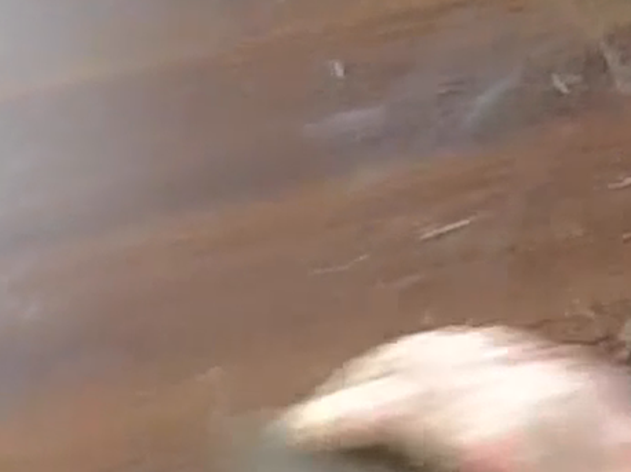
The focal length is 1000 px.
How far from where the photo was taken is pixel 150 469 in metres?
0.419

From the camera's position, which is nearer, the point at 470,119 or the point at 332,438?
the point at 332,438

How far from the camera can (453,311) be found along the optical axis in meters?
0.452

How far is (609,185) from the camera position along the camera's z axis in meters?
0.481

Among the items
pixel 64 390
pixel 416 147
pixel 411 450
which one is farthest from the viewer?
pixel 416 147

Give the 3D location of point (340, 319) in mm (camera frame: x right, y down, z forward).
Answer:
(10, 36, 439)

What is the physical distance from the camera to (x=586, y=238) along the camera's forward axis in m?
0.473

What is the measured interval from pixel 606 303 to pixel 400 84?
135 millimetres

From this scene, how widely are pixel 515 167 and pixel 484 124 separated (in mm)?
25

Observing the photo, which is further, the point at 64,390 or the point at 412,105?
the point at 412,105

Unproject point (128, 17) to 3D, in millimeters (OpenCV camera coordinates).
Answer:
(-92, -108, 479)

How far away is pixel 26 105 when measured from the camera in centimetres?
46.1

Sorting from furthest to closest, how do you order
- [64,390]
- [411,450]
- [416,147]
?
[416,147] → [64,390] → [411,450]

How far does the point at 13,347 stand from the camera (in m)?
0.430

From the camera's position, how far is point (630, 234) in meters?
0.477

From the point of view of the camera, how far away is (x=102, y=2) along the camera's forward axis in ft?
1.577

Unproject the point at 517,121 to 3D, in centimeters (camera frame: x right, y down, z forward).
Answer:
(9.5, -5.5, 48.3)

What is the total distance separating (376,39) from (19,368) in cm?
22.9

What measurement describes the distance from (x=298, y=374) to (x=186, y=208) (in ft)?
0.293

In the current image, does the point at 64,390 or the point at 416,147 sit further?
the point at 416,147

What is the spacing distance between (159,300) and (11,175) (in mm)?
91

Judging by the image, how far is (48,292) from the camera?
0.437m

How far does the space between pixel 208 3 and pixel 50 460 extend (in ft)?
0.748
